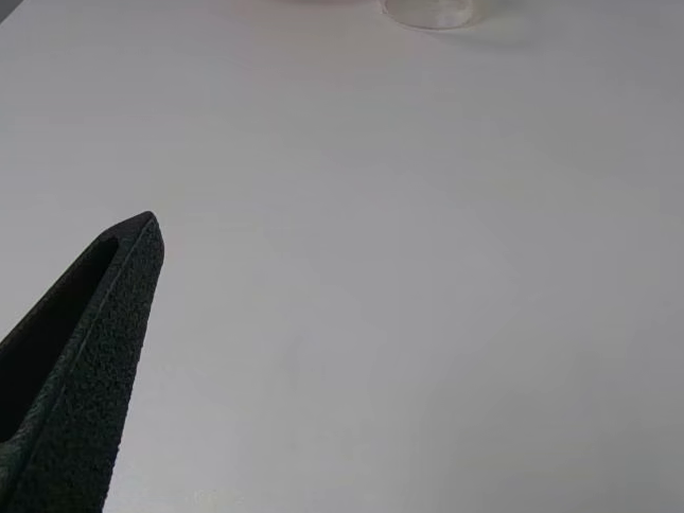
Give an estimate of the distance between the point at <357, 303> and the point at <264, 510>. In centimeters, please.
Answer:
Estimated: 9.4 centimeters.
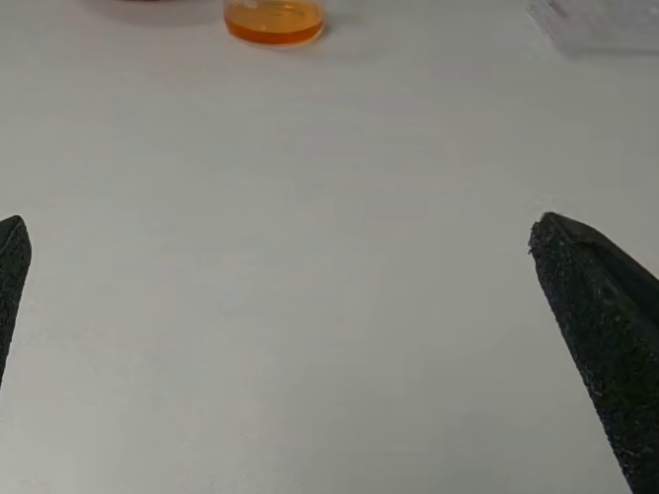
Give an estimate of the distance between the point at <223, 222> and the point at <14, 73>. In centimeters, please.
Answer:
Estimated: 20.5 centimeters.
